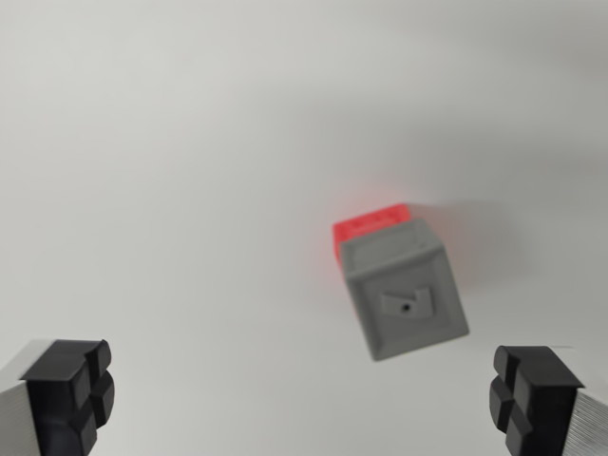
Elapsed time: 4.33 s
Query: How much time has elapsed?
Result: 4.33 s have elapsed.
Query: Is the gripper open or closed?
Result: The gripper is open, with its two fingers wide apart.
Query: Along the viewing direction, how far away is pixel <369, 382>? I need it in cm. Number only.
Result: 39.4
Query: What depth would a depth sensor at the camera report for pixel <287, 427>? I need it in cm. Number only.
Result: 40.9
Query: Camera distance of pixel <115, 122>? I need it in cm. Number only.
Result: 33.2
Query: How far into the scene is the table @ <171, 190>, counting from the camera? I need it in cm. Number only.
Result: 34.6
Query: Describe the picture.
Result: A grey, box-shaped object and a red block sit close together on a plain pale surface, with black gripper fingers at the bottom corners.
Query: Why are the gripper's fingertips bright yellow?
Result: The fingertips aren't yellow; they are black.
